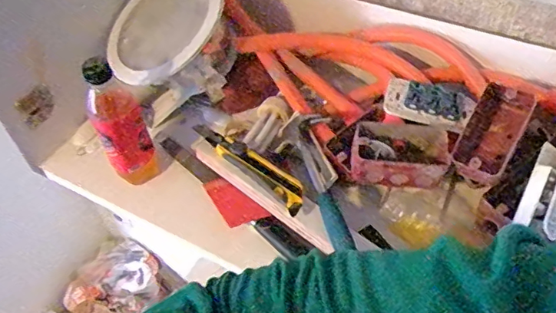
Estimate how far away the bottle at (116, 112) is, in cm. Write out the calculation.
Endpoints: (103, 56), (121, 176)
Real size ~ 14.6 cm
Size in pixels = sqrt((121 - 103)**2 + (176 - 56)**2) = 121 px
Focal length ~ 520 px
Distance from the camera = focal length * real size / size in pixels = 520 * 14.6 / 121 = 62.7 cm
